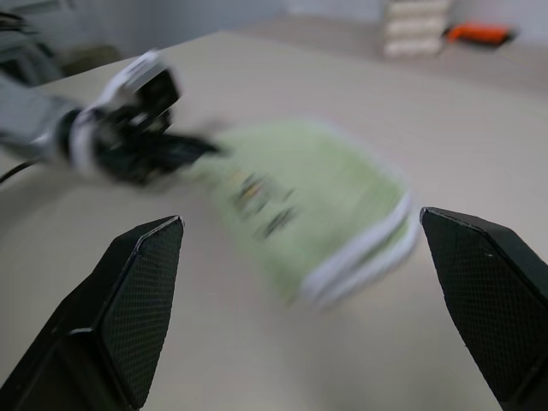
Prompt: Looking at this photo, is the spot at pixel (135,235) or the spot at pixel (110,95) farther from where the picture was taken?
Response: spot at pixel (110,95)

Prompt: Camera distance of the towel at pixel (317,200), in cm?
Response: 27.2

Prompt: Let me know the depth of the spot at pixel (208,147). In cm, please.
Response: 29.5

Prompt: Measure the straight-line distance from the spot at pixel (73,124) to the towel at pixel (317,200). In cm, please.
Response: 22.4

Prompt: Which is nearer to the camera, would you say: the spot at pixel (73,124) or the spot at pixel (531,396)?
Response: spot at pixel (531,396)

